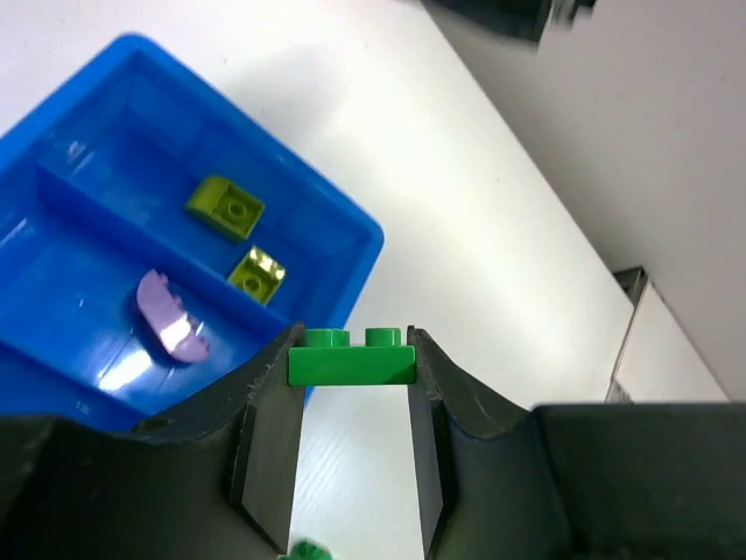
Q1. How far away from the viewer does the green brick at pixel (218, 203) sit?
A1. Close to 32.8 cm.

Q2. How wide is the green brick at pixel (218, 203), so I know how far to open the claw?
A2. Around 4.6 cm across.

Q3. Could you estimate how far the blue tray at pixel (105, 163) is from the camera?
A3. About 30.7 cm from the camera.

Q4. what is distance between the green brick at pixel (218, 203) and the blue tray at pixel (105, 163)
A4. It comes to 7.7 cm.

